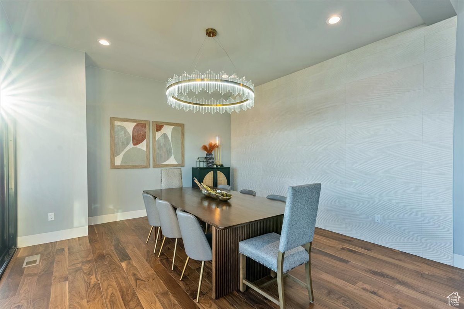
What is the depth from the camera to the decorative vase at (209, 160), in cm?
530.1
